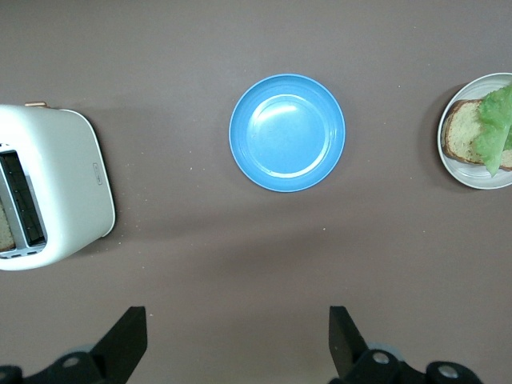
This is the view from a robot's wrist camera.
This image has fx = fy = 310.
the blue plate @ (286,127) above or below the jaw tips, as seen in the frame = above
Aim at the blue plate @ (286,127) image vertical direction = up
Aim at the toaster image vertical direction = up
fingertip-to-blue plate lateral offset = 59 millimetres right
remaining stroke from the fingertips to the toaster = 252 millimetres
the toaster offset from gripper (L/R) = 260 millimetres left
